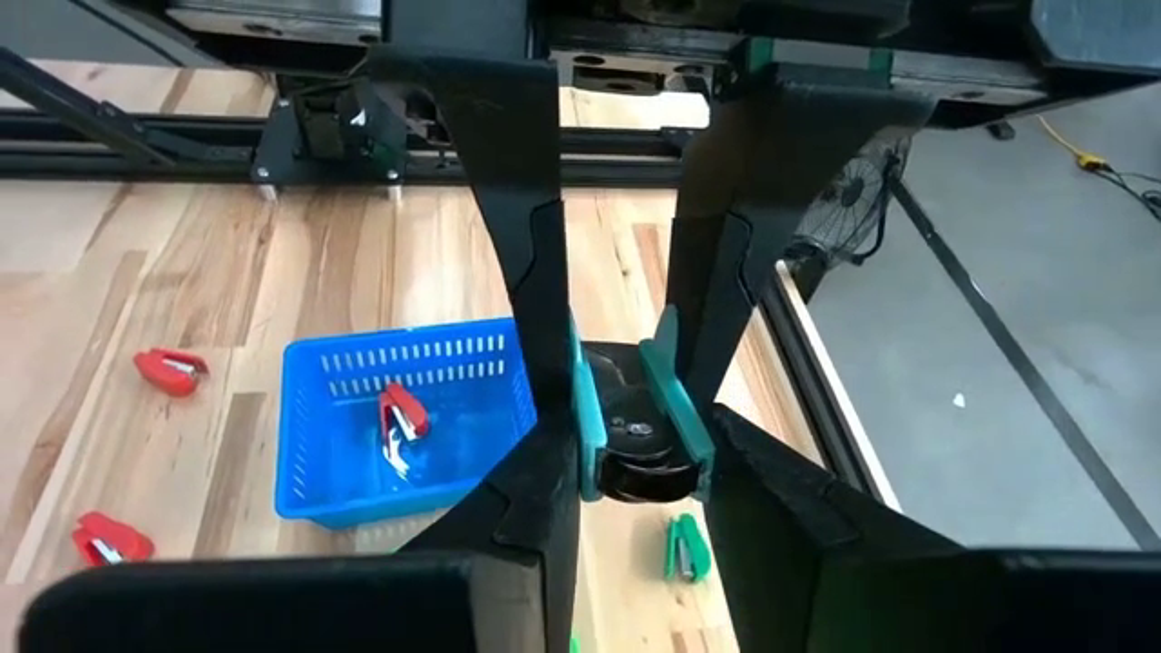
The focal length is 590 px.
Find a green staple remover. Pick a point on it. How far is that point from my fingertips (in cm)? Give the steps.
Where the fingertips would meet: at (648, 428), depth ≈ 10.9 cm
Green staple remover: at (684, 543), depth ≈ 36.1 cm
Ahead = object depth − fingertip depth = 36.1 − 10.9 = 25.2 cm
Right of the fingertips ≈ 4.7 cm
Down from the fingertips ≈ 11.4 cm
Straight-line distance = √(ahead² + right² + down²) = √(25.2² + 4.7² + 11.4²) = 28.1 cm
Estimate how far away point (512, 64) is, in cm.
8.9
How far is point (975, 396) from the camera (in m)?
1.62
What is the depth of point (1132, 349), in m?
1.84
